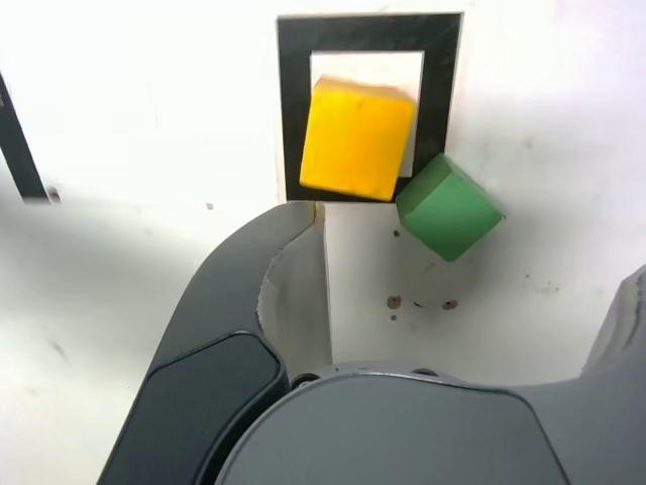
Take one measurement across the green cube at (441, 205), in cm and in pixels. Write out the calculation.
Physical span ~ 5.4 cm
Edge pixels: (413, 177), (477, 241)
Apparent span = sqrt((477 - 413)**2 + (241 - 177)**2) = 91 px
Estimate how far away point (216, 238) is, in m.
0.277
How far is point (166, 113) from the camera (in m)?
0.239
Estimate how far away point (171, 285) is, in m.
0.300
